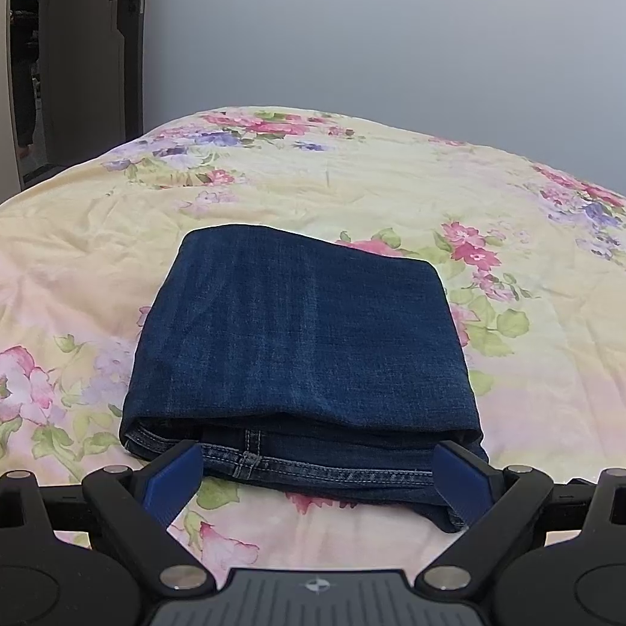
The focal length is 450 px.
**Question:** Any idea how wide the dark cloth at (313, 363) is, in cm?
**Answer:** 24.9 cm wide.

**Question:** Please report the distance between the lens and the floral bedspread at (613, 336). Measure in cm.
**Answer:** It's about 47.7 cm away.

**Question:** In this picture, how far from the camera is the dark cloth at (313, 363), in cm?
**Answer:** The camera is 31.9 cm from the dark cloth at (313, 363).

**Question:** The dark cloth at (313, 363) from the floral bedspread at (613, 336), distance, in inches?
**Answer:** Approximately 16.1 in.

